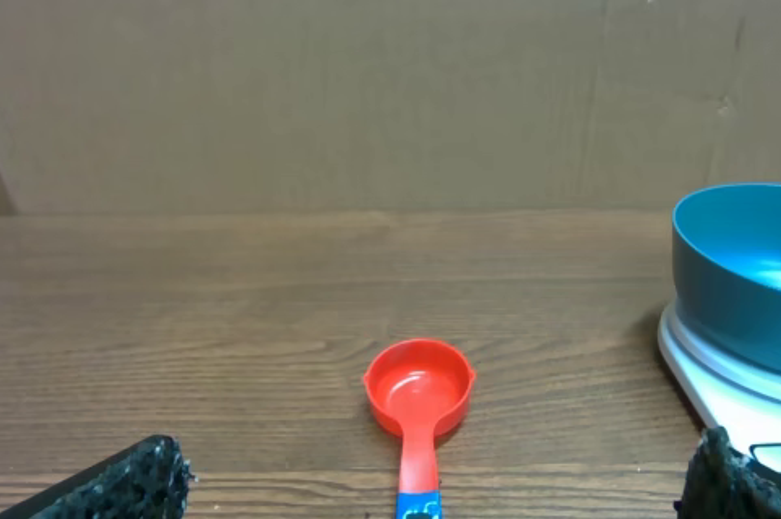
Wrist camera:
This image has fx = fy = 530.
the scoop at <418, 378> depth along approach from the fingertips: 20.5 cm.
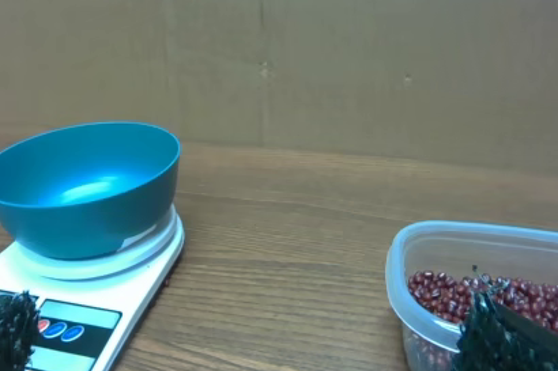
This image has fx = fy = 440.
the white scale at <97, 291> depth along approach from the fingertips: 19.7 cm.
